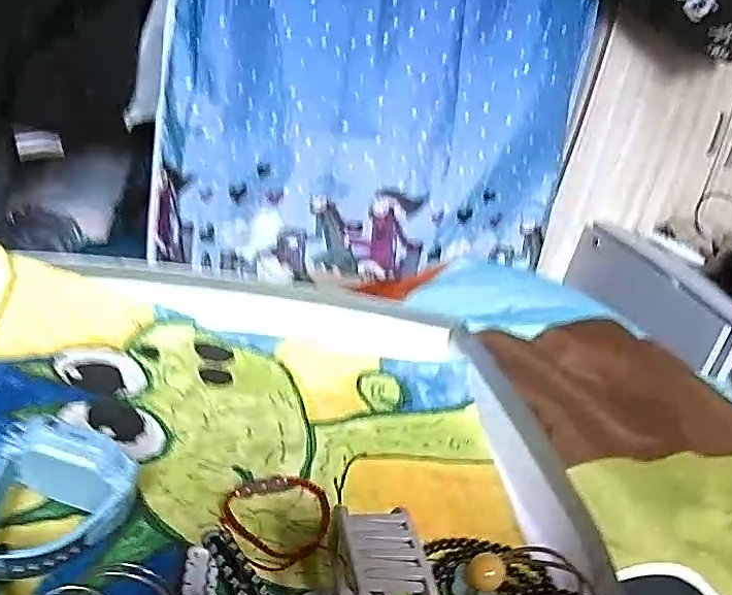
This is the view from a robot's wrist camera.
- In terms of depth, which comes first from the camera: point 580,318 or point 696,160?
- point 580,318
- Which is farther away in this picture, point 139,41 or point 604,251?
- point 604,251
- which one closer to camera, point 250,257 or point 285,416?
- point 285,416
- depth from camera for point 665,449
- 466 millimeters
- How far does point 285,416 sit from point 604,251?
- 945 millimeters
